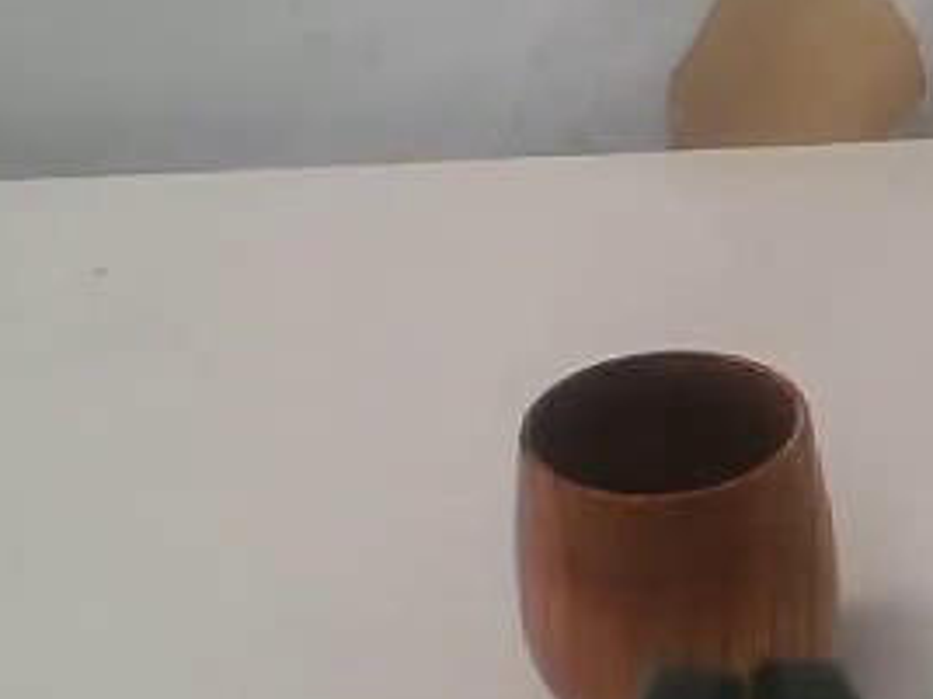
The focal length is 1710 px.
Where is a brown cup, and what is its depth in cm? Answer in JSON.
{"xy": [677, 544], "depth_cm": 35.5}
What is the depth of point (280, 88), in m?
0.729
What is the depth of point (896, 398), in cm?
53.7
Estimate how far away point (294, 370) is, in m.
0.571
